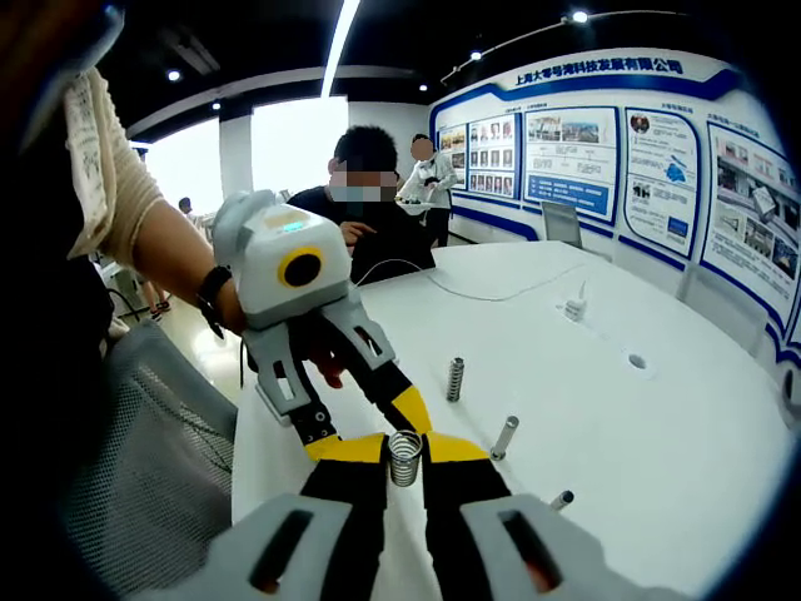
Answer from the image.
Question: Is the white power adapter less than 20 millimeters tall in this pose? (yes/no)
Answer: No.

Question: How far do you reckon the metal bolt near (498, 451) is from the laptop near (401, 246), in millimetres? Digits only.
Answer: 512

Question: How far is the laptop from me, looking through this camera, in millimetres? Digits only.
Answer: 624

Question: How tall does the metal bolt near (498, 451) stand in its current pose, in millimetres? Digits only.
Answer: 58

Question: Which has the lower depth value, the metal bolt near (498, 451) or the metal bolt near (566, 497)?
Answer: metal bolt near (566, 497)

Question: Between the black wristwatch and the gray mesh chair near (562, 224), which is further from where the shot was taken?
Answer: gray mesh chair

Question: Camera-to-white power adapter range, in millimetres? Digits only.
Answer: 430

